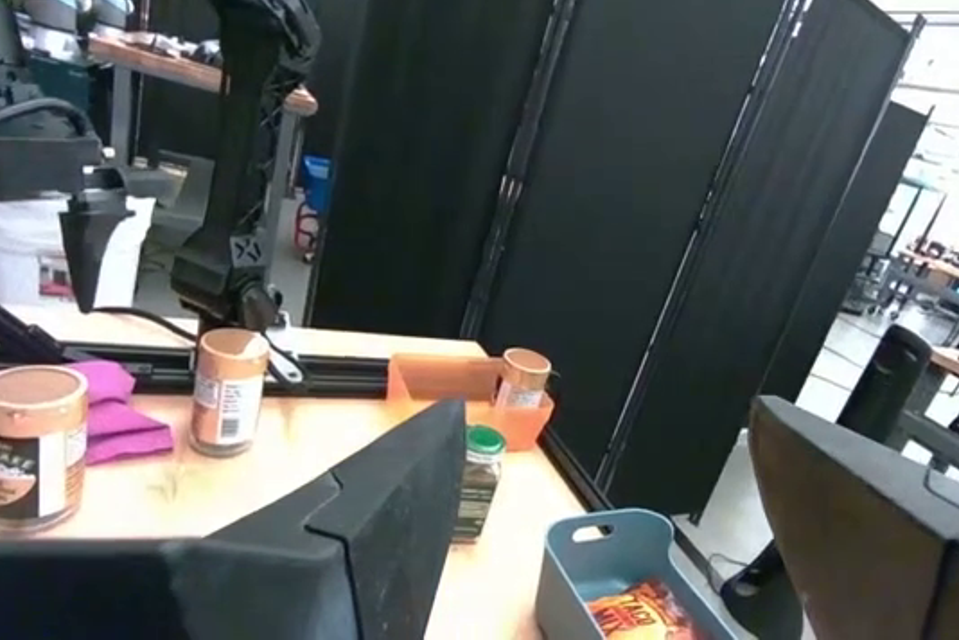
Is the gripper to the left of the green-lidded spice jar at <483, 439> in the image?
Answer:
No.
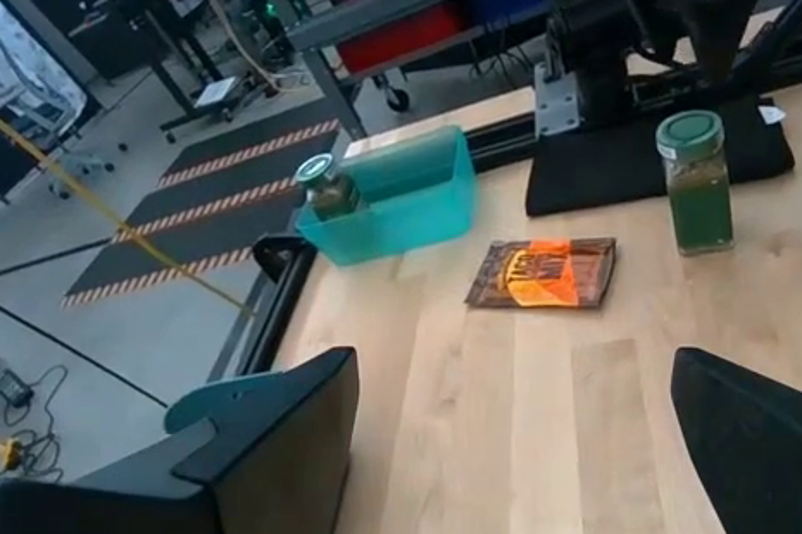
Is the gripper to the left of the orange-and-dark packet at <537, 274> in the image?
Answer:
Yes.
